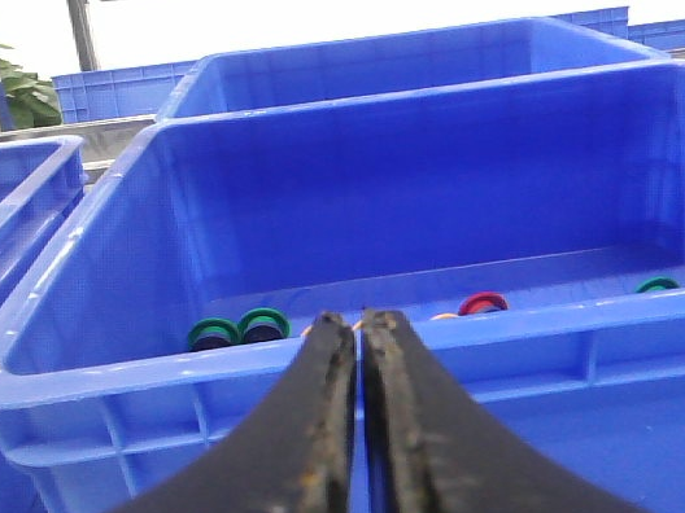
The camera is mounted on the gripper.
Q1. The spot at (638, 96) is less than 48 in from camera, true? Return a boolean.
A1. true

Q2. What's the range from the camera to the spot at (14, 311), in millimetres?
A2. 255

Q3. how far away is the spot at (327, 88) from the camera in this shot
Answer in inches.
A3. 30.8

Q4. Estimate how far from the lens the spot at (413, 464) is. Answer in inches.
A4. 2.7

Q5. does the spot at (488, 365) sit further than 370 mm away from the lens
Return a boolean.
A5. false

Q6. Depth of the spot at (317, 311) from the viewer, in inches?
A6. 20.5

